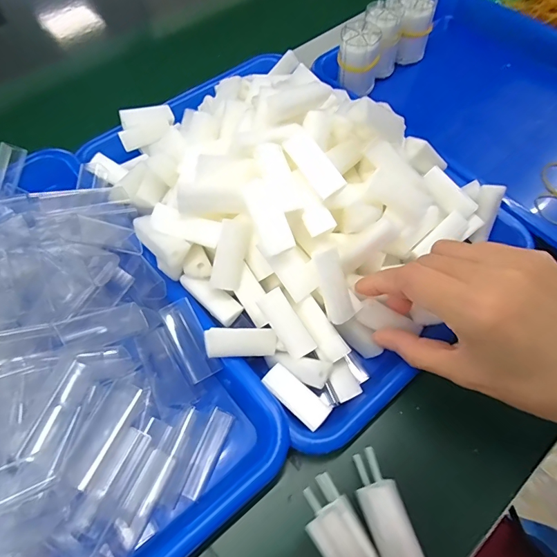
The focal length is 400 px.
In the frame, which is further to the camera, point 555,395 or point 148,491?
point 148,491

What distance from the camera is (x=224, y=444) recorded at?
10.23 inches

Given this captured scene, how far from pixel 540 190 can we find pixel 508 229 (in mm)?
87

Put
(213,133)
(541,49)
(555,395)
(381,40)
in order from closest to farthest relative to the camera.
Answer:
1. (555,395)
2. (213,133)
3. (381,40)
4. (541,49)

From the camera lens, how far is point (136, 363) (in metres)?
0.260

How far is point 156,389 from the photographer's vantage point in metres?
0.259

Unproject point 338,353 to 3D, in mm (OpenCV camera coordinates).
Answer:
(39, 48, 255)

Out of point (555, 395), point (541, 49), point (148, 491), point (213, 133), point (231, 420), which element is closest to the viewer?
point (555, 395)

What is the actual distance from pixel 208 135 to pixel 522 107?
1.129ft

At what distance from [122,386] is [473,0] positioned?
21.86 inches

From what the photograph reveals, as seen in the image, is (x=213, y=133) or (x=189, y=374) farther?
(x=213, y=133)

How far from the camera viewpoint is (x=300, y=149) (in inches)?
10.13

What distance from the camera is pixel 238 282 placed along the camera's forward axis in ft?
0.899

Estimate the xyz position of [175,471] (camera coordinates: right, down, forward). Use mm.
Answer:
(-63, 118, 244)

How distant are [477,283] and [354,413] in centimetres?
11.1

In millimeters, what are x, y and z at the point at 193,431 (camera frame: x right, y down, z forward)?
(-54, 98, 257)

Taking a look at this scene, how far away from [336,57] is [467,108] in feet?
0.476

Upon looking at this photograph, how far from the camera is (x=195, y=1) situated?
2.250 metres

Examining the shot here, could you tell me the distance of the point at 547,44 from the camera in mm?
433

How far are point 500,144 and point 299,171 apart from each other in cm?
25.7

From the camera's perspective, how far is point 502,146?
396mm

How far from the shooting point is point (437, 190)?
298mm

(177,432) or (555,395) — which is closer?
(555,395)
